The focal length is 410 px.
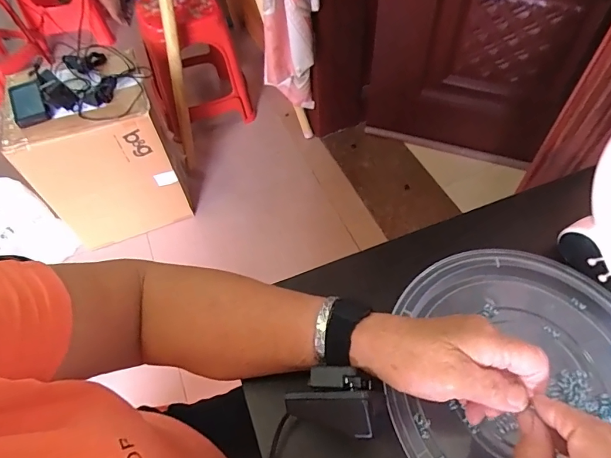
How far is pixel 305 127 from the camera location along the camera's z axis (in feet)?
5.104

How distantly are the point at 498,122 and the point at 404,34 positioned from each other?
1.430ft

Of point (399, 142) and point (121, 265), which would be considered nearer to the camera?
point (121, 265)

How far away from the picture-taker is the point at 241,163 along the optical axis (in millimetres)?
1456

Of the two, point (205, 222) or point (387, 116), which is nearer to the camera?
point (205, 222)

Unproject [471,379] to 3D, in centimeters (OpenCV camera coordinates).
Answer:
(10.6, 9.6, 26.2)

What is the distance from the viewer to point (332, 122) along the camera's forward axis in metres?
1.592

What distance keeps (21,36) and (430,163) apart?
168.3 centimetres

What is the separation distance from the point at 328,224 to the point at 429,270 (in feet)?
2.994

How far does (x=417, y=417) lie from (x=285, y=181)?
42.94 inches

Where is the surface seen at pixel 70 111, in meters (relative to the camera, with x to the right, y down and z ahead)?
(-0.558, -0.282, 0.976)

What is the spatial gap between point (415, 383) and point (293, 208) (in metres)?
1.069

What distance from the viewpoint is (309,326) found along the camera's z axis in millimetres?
310

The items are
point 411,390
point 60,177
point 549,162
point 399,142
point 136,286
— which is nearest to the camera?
point 411,390

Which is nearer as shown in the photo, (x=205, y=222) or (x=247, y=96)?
(x=205, y=222)

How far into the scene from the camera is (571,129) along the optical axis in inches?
20.31

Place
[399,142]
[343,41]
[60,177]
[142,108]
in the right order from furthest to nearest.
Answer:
1. [399,142]
2. [343,41]
3. [60,177]
4. [142,108]

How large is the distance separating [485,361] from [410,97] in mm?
1334

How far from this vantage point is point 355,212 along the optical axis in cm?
129.3

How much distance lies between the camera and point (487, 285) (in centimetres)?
39.6

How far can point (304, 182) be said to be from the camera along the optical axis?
1352mm

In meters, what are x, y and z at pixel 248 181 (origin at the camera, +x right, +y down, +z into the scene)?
(-0.195, -0.167, 1.401)

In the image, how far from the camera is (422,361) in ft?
0.890
